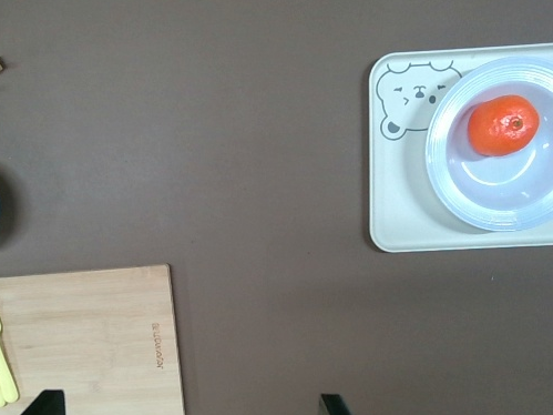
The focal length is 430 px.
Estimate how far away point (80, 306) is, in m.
0.628
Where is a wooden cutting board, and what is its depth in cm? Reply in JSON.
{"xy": [91, 334], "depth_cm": 63.3}
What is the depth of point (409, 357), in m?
0.630
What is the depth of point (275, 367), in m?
0.642
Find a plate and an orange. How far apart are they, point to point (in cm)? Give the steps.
Plate: at (512, 192), depth ≈ 59.0 cm
Orange: at (502, 125), depth ≈ 52.5 cm
Difference across the image ≈ 9.2 cm
Depth difference = 59.0 - 52.5 = 6.5 cm
Total distance = sqrt(difference across the image^2 + depth difference^2) = sqrt(9.2^2 + 6.5^2) = 11.3 cm
